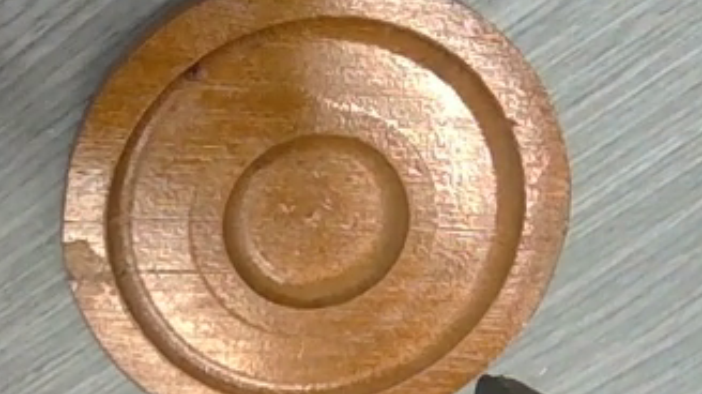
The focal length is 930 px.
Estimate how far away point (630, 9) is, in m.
0.194
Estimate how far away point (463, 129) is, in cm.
19.4
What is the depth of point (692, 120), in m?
0.207
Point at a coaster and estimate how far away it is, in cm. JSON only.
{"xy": [319, 180], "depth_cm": 20.0}
